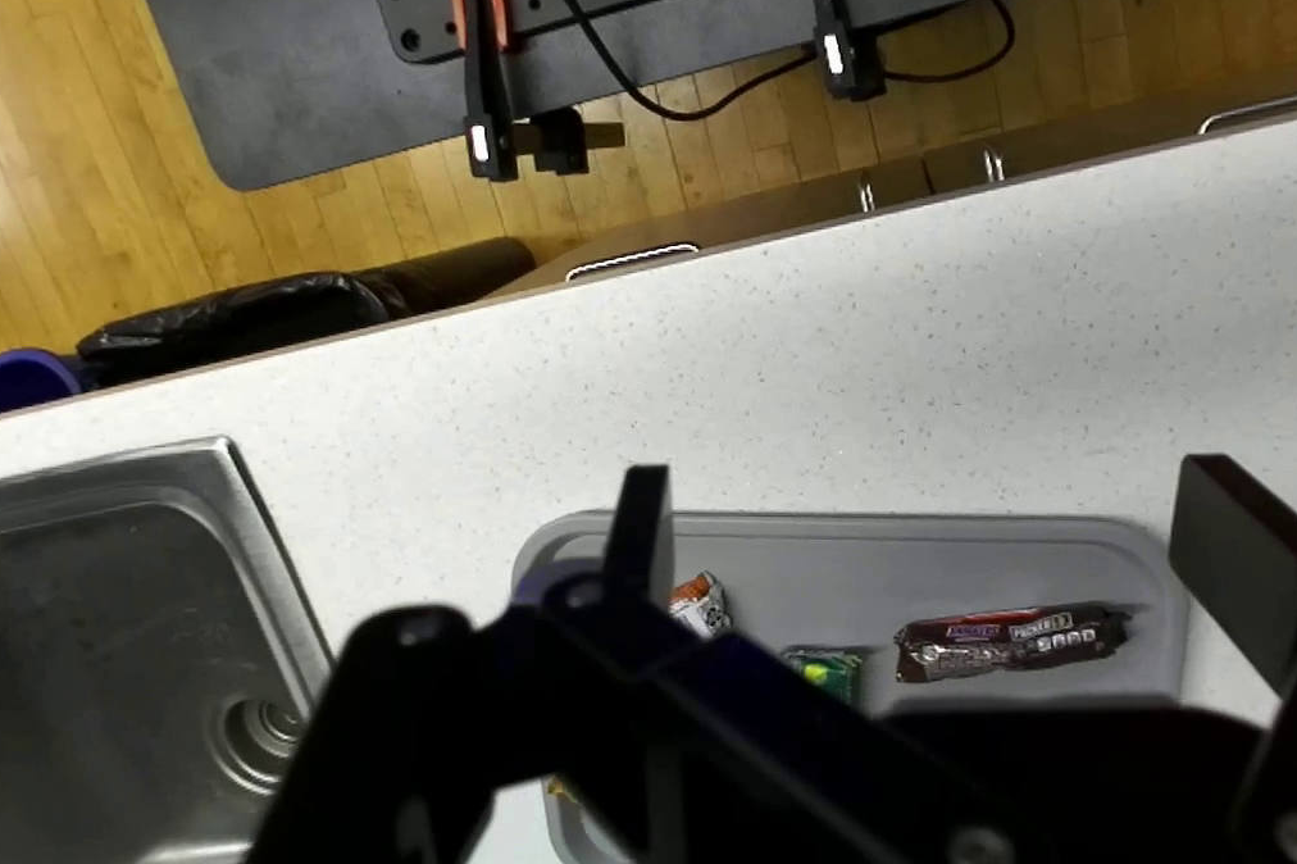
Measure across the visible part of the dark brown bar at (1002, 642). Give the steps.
True size ≈ 13.4 cm
Edges: (898, 654), (1126, 628)
Size in the image = √((1126 − 898)² + (654 − 628)²) = 229 px
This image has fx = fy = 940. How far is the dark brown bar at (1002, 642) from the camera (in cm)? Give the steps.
Distance = focal length × true size ÷ size in the image = 940 × 13.4 ÷ 229 = 55.0 cm
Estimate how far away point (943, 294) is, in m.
0.53
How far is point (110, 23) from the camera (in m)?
1.47
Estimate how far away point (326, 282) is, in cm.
99.7
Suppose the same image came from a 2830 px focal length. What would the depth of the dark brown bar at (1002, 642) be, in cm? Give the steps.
Distance = focal length × true size ÷ size in the image = 2830 × 13.4 ÷ 229 = 165.6 cm
